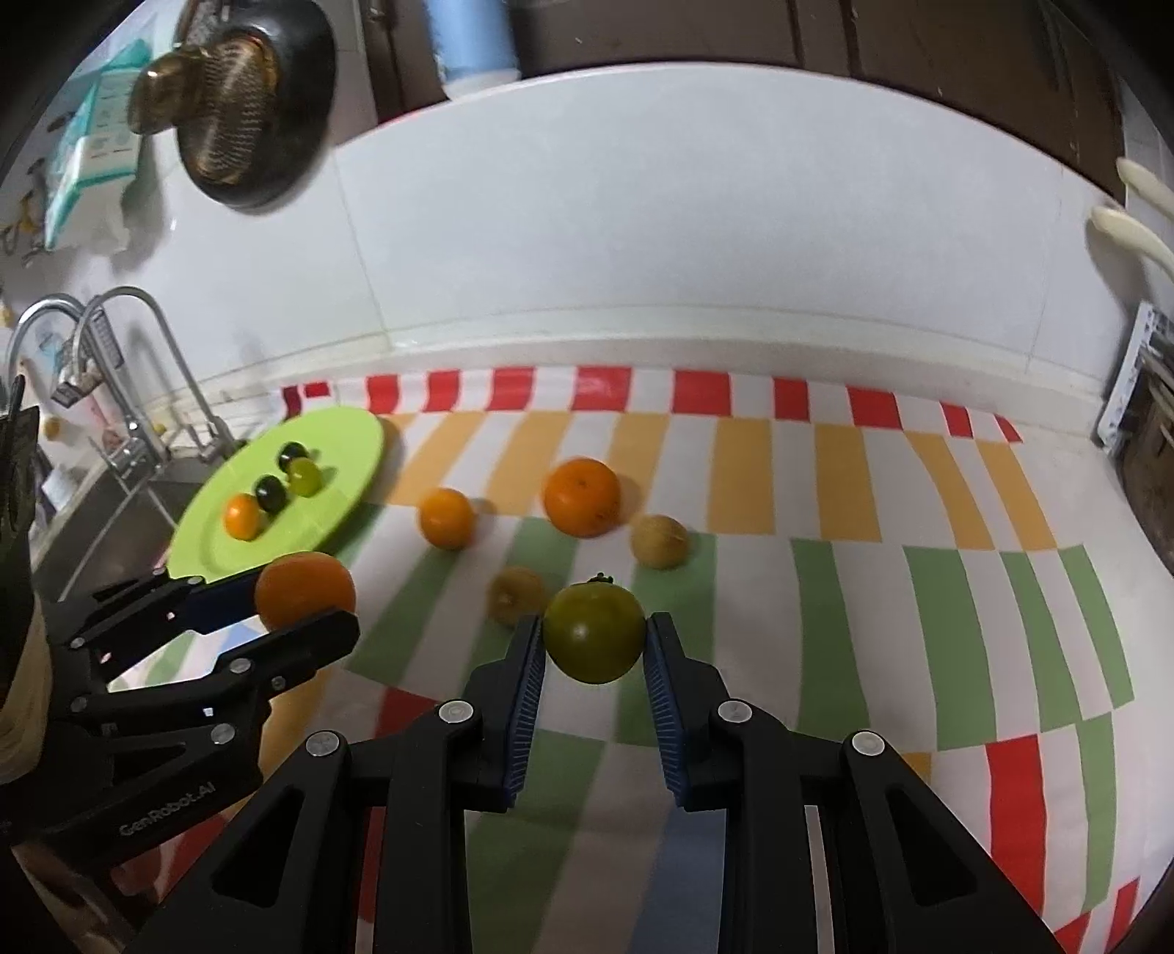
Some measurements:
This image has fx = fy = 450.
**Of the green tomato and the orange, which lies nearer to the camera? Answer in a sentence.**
The green tomato is the nearer one.

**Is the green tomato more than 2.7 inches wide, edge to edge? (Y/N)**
N

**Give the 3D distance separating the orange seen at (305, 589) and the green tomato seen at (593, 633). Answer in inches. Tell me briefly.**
Looks like 4.1 inches.

